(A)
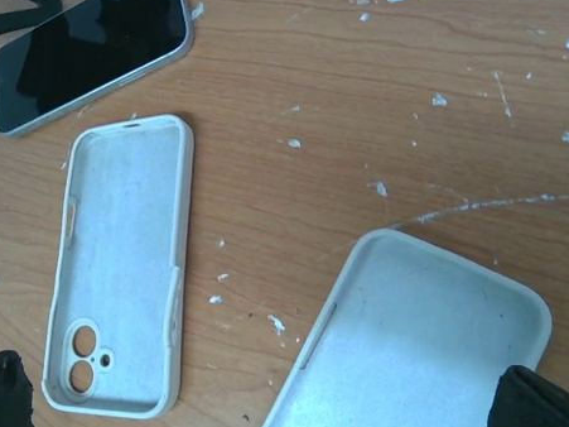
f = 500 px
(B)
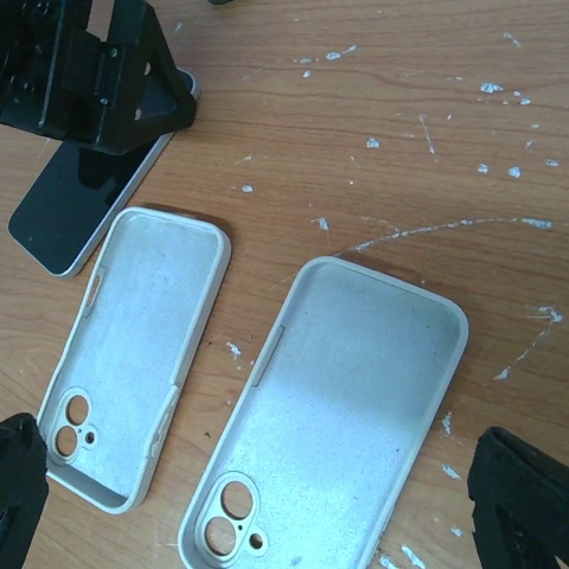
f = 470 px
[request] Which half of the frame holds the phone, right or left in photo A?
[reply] left
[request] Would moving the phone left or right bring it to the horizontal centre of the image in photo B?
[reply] right
